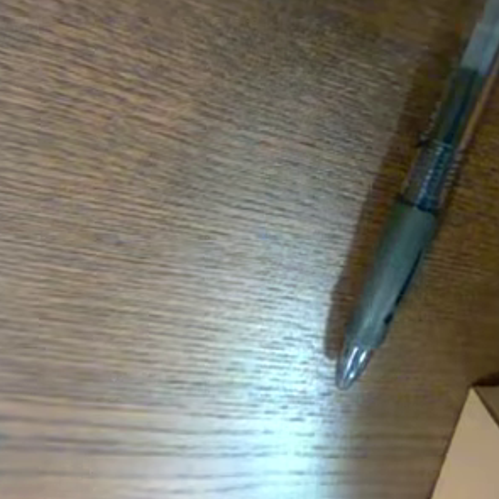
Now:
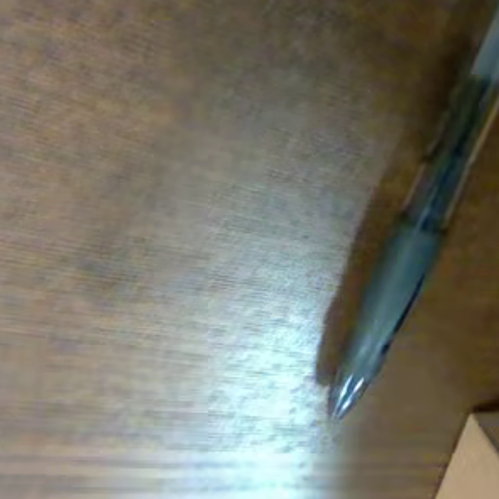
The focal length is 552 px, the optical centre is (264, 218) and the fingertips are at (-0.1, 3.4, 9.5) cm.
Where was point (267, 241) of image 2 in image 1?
[277, 221]
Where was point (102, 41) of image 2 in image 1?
[129, 44]
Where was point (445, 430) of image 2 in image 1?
[448, 403]
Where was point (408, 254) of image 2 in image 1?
[407, 233]
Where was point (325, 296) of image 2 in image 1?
[332, 273]
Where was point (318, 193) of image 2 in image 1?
[324, 177]
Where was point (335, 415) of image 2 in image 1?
[342, 386]
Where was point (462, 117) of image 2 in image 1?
[453, 107]
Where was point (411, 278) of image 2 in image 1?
[410, 256]
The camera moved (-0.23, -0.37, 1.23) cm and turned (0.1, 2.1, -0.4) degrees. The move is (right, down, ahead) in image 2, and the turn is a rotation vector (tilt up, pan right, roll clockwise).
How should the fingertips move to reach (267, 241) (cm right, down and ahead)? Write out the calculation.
Match in image 1: (277, 221)
Lens distortion: small
Without the rotation = (277, 221) rotated by (-0.1, -2.1, 0.4) degrees = (257, 222)
Parallax in y = 222 − 241 = -19 px
Pixels from centre = 222 − 218 = 4 px
Depth = (focal length × move down − pixels from centre × move ahead) / parallax = (552 × (-0.37) − 4 × 1.23) / (-19) = (-204.24 − 4.92) / (-19) = -209.16 / (-19) = 11.0 cm
Right of the camera = (x − centre x) × depth / focal length = (267 − 264) × 11.0 / 552 = 0.1 cm
Down from the camera = (y − centre y) × depth / focal length = (241 − 218) × 11.0 / 552 = 0.5 cm
Offset = (right, down, depth) − fingertips = (0.1, 0.5, 11.0) − (-0.1, 3.4, 9.5) = (0.2, -2.9, 1.5) cm
Between the fingers? no
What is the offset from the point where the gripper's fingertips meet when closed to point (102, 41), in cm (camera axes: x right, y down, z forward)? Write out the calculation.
Match in image 1: (129, 44)
Lens distortion: small
Without the rotation = (129, 44) rotated by (-0.1, -2.1, 0.4) degrees = (109, 42)
Parallax in x = 109 − 102 = 7 px, too small to triangulate
Depth by eye ≈ 9.4 cm
Right of the camera = (x − centre x) × depth / focal length = (102 − 264) × 9.4 / 552 = -2.8 cm
Down from the camera = (y − centre y) × depth / focal length = (41 − 218) × 9.4 / 552 = -3.0 cm
Offset = (right, down, depth) − fingertips = (-2.8, -3.0, 9.4) − (-0.1, 3.4, 9.5) = (-2.7, -6.4, -0.1) cm
Between the fingers? no
